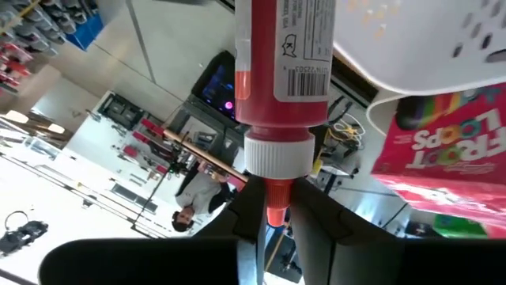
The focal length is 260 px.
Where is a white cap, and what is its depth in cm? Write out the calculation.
Pixel: (278, 159)
Opposite edges: (245, 158), (312, 156)
Size in pixels = √((312 − 245)² + (158 − 156)²) = 67 px
Actual size ≈ 2.3 cm
Distance = focal length × actual size / size in pixels = 260 × 2.3 / 67 = 8.9 cm
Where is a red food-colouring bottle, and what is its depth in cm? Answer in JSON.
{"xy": [285, 27], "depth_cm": 6.9}
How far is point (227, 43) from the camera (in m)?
2.120
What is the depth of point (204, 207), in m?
2.931
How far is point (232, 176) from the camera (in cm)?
264.3
